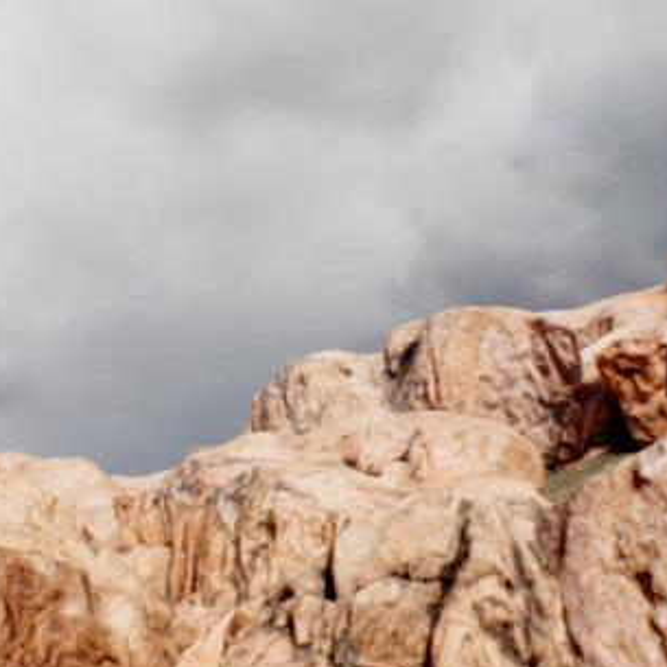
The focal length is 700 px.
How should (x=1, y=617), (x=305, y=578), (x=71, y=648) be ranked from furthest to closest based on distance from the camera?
1. (x=71, y=648)
2. (x=1, y=617)
3. (x=305, y=578)

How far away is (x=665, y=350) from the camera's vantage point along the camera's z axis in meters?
70.6

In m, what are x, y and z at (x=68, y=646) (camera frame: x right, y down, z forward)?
(-15.62, 18.36, 40.88)

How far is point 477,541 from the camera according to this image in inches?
692

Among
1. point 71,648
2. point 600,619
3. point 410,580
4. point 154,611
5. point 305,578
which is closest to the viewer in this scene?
point 600,619

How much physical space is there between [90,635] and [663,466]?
123ft

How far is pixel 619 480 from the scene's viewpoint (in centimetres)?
1739

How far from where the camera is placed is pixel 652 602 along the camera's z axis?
15.5 meters

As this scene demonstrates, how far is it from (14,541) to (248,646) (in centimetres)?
3478

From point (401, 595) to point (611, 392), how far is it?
6686 cm

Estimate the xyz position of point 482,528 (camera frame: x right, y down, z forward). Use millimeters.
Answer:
(3791, 5051, 18468)

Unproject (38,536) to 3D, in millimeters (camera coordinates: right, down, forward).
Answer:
(-21562, 14808, 50308)

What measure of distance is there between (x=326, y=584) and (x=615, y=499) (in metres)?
9.68

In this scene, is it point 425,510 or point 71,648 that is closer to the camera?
point 425,510

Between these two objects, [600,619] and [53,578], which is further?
[53,578]

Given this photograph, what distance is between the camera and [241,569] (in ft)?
205

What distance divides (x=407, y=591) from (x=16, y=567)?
31.8 m

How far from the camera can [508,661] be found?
49.7 ft

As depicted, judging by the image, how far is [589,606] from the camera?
54.1 ft

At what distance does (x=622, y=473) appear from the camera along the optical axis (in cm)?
1742

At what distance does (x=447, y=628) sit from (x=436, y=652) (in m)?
0.56

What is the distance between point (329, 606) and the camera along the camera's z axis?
63.6 ft
